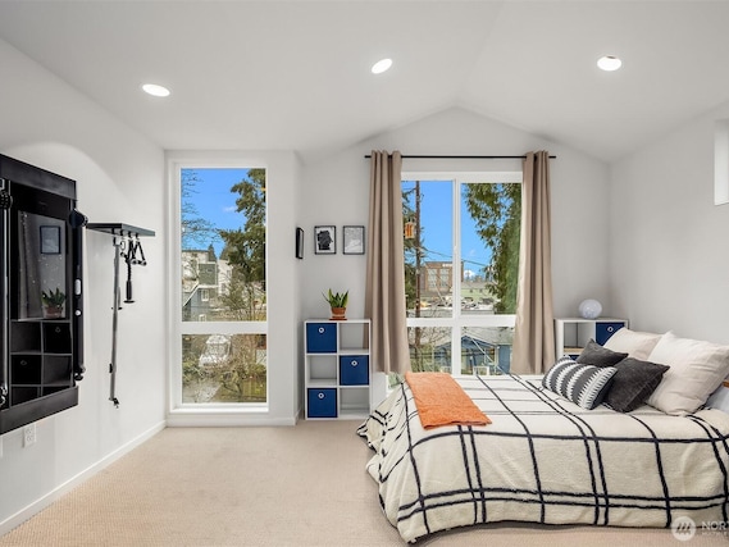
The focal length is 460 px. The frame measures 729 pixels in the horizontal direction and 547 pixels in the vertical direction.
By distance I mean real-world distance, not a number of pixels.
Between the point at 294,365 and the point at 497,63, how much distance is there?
9.93 ft

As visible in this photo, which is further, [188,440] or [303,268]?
[303,268]

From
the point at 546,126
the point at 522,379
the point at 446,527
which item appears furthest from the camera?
the point at 546,126

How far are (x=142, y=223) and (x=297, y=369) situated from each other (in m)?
1.81

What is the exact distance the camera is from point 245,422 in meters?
4.04

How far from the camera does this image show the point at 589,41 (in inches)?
114

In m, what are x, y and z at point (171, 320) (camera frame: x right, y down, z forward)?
(-1.70, 0.42, 4.07)

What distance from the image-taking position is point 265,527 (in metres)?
2.34

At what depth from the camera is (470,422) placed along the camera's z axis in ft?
7.73

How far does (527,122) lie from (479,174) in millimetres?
640

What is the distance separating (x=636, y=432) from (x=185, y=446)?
3.06m

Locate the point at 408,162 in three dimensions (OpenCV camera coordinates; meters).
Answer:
(0.43, -1.10, 4.47)

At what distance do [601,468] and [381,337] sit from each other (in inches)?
94.2

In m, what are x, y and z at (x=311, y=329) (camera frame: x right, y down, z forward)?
(-0.47, 0.51, 4.11)

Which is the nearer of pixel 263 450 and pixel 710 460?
pixel 710 460

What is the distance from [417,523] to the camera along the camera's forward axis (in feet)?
6.99

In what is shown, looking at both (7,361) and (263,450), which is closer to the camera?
(7,361)

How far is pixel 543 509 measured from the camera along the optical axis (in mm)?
2212

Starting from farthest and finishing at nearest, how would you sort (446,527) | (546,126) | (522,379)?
(546,126) > (522,379) > (446,527)

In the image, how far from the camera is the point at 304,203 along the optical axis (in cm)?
450

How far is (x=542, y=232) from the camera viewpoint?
4321 mm

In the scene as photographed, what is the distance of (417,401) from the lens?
8.98ft

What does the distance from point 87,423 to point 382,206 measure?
2870 millimetres
